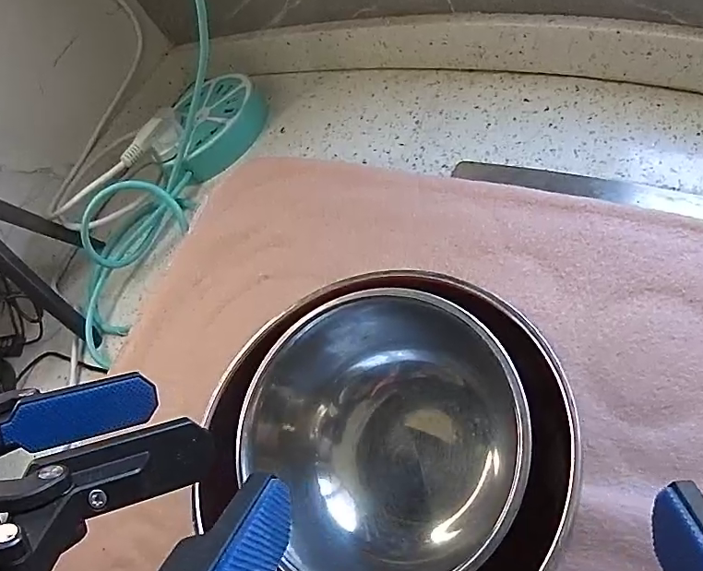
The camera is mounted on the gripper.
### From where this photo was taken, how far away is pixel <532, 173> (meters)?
about 0.345 m

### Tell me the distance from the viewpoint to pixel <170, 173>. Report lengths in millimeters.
about 492 mm

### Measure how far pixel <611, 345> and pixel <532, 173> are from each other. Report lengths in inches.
about 5.8 in

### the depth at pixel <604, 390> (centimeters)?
about 22.6 cm

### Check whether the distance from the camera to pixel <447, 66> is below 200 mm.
no

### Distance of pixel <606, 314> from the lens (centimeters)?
about 24.4 cm

